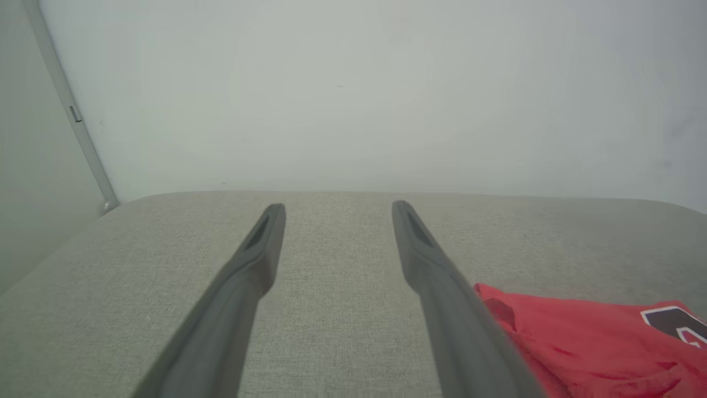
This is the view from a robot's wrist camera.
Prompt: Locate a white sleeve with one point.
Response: not visible

